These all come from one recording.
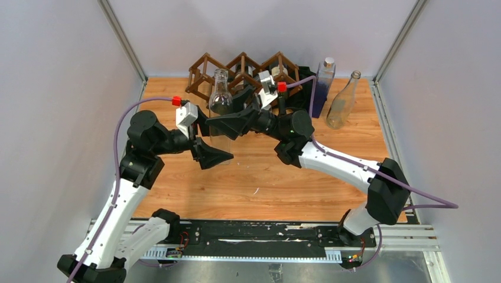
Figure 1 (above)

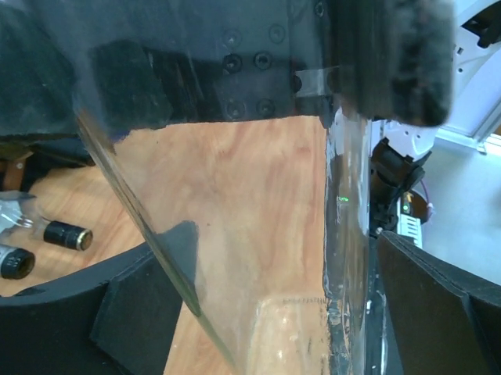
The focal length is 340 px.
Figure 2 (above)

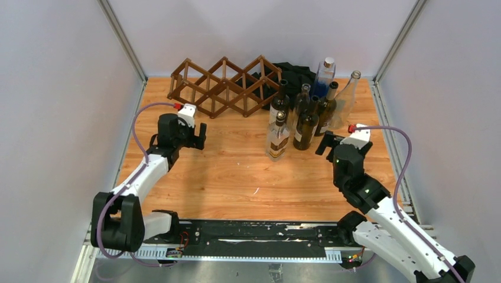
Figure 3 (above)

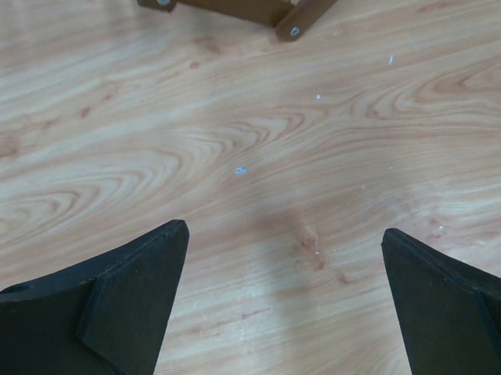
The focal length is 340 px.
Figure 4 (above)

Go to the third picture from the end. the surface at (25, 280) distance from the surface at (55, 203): 0.127 m.
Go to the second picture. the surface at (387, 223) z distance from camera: 0.593 m.
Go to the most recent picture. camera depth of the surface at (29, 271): 0.275 m.
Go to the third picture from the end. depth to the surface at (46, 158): 0.562 m.
